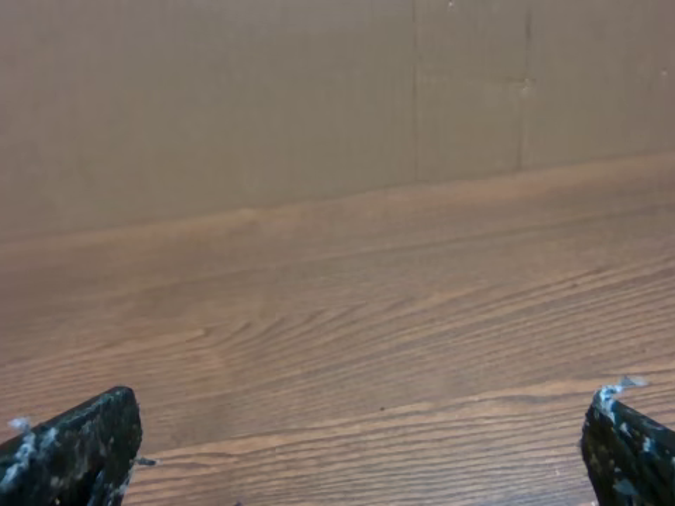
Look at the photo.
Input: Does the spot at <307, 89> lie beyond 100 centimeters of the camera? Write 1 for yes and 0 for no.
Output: 0
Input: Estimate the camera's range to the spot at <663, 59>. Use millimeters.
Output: Around 572 millimeters
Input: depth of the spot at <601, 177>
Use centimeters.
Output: Around 57.4 centimeters
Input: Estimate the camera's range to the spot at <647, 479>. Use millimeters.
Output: Around 72 millimeters
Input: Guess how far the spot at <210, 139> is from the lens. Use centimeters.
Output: Around 57.3 centimeters
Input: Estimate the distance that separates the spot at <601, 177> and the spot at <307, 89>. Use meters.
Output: Around 0.394 meters
